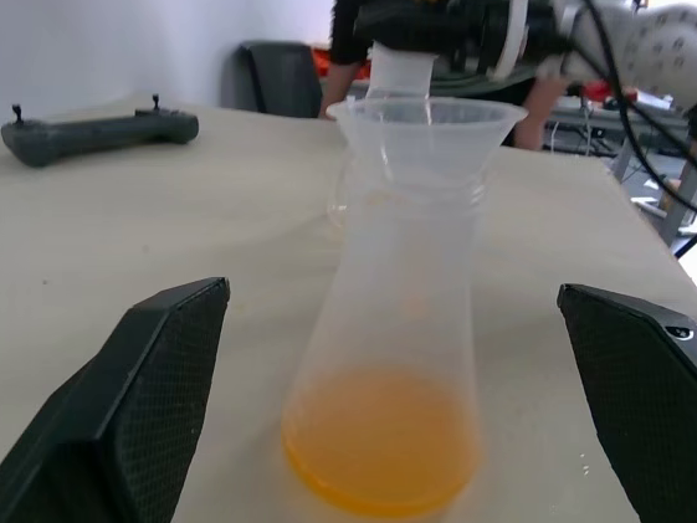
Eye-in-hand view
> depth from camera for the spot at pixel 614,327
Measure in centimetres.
8.3
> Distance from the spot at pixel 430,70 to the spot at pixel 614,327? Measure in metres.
0.249
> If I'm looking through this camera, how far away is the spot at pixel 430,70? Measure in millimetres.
296
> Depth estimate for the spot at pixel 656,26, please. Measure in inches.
11.9
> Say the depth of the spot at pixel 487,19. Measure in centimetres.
26.3
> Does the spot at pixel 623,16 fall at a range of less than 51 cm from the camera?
Yes
